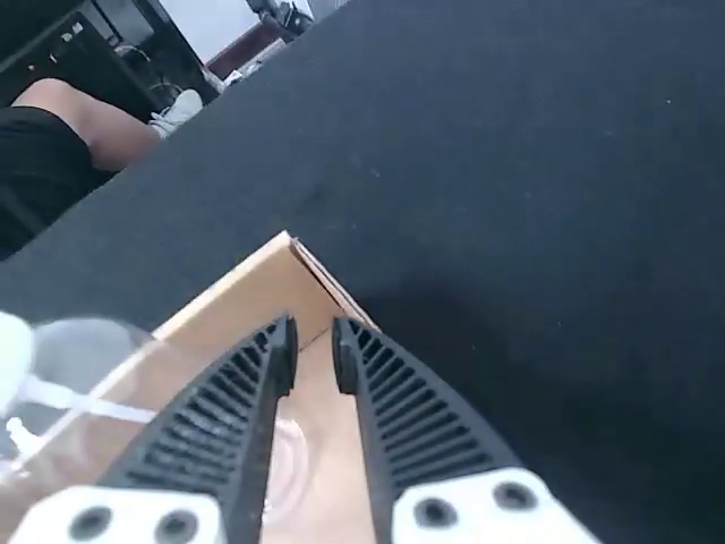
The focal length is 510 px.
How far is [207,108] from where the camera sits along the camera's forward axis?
0.296 m

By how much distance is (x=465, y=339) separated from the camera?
174 mm

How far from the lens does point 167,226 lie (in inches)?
10.28

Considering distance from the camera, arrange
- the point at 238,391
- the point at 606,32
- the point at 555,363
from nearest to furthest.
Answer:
the point at 238,391, the point at 555,363, the point at 606,32

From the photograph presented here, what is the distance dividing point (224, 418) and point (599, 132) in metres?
0.169

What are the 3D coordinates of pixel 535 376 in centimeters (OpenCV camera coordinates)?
(5.6, 3.4, 15.9)

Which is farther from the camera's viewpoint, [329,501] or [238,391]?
[329,501]

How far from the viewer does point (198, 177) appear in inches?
10.65

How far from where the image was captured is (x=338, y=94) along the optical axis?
26.1 cm

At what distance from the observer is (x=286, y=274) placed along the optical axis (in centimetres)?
16.5

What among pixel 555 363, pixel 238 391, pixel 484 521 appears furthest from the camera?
pixel 555 363

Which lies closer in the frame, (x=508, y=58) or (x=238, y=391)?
(x=238, y=391)

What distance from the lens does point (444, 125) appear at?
0.224 metres

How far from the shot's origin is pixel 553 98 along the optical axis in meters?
0.208

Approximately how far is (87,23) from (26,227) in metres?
0.745

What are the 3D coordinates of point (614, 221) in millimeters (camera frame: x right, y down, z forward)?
(87, -15, 173)

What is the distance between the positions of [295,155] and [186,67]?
139.9 cm

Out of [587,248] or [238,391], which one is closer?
[238,391]

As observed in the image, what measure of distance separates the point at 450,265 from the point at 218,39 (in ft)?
4.728

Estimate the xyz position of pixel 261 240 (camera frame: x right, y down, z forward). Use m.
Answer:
(-0.042, -0.011, 0.232)

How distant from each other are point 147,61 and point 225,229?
4.651 feet

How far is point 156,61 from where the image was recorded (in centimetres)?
145.0

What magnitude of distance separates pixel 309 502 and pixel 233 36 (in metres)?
1.480
